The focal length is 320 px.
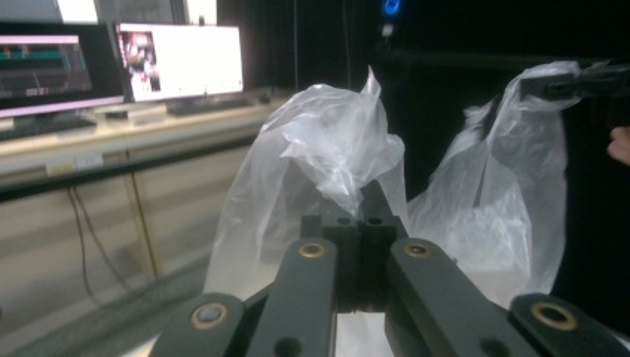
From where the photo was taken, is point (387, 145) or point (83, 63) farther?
point (83, 63)

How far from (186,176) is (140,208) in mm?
242

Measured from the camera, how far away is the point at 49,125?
4.194 ft

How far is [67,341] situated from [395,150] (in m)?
1.626

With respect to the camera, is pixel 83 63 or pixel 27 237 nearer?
pixel 27 237

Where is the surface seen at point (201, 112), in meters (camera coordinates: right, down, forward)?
(-0.550, -0.320, 1.552)

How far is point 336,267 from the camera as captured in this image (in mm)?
68

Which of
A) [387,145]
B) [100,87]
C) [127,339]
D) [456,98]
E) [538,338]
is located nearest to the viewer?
[538,338]

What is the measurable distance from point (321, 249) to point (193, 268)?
172.1 centimetres

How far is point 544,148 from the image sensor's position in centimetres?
29.4

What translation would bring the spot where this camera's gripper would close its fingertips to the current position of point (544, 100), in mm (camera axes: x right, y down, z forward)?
(197, -78, 174)

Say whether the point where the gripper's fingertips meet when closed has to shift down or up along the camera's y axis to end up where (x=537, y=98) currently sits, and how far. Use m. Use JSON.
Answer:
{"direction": "up", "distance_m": 0.080}

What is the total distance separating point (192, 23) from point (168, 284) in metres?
1.279

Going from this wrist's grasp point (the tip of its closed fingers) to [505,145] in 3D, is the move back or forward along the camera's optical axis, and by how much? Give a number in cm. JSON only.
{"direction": "forward", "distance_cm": 18.0}

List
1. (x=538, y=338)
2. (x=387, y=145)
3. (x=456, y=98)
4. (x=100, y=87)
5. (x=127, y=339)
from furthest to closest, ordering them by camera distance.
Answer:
(x=100, y=87) → (x=127, y=339) → (x=456, y=98) → (x=387, y=145) → (x=538, y=338)

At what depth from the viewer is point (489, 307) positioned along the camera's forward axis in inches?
2.16

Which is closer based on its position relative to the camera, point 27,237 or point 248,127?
point 27,237

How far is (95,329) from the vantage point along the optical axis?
4.224 feet

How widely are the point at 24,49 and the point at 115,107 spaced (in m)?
0.376

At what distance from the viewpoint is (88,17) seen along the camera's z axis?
1.440 m

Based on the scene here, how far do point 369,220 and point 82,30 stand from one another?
1741 millimetres

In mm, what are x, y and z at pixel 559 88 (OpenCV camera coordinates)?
(214, -79, 280)

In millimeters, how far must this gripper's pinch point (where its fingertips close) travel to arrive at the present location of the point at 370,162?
16

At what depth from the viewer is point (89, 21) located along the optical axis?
1.403 m

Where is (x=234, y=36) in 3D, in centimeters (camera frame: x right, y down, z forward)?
(-44.3, -77.4, 174.9)

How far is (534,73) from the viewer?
0.971ft

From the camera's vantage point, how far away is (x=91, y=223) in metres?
1.274
